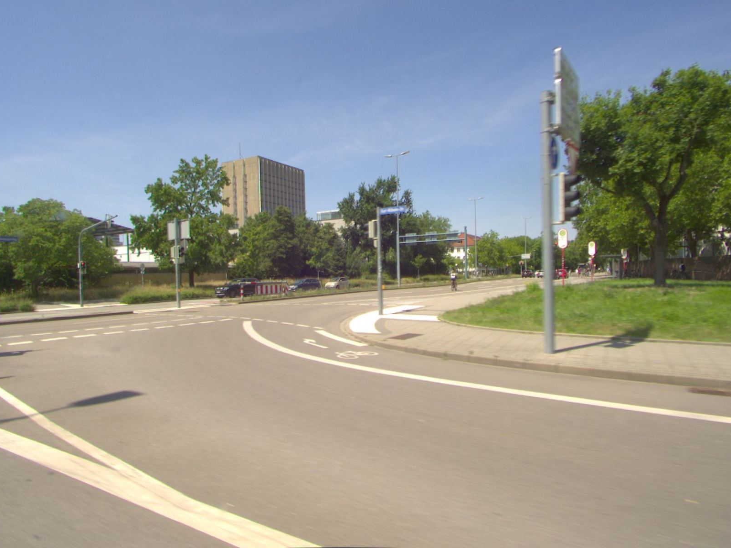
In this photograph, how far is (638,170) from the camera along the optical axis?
69.2 ft

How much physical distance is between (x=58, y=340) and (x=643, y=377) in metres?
12.0

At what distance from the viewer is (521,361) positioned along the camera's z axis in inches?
311

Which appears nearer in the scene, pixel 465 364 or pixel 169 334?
pixel 465 364

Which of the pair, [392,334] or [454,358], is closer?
[454,358]

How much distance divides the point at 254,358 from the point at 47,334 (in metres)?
6.98

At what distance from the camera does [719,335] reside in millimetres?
9343

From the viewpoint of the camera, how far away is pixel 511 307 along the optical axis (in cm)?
1538

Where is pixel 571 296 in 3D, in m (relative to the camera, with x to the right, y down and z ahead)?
(8.60, 0.89, 19.31)

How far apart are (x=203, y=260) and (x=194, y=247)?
192cm

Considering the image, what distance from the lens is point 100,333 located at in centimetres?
1165

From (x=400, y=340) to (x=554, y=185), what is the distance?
4.44m

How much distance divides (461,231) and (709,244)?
32883 mm

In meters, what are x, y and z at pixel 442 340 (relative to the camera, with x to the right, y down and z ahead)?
(1.72, 1.43, 10.11)

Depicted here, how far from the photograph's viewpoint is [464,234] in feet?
217

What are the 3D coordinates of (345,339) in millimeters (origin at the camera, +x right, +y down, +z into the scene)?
(-518, 1569, 11094)

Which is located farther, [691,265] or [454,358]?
[691,265]

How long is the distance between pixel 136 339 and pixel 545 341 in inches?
372

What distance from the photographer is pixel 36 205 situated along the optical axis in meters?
34.9

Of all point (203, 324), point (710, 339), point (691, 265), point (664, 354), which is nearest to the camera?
point (664, 354)

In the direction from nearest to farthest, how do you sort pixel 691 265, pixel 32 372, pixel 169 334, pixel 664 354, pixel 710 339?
pixel 32 372 → pixel 664 354 → pixel 710 339 → pixel 169 334 → pixel 691 265

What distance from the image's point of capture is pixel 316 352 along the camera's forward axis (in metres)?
9.36

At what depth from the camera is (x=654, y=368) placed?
7239 mm
